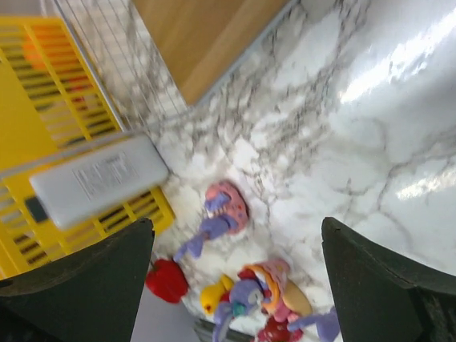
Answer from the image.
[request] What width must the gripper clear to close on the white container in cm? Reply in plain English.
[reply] It measures about 7.6 centimetres.
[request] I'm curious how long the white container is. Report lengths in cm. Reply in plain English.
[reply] around 16.3 centimetres
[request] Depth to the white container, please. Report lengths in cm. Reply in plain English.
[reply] It's roughly 39.9 centimetres from the lens.
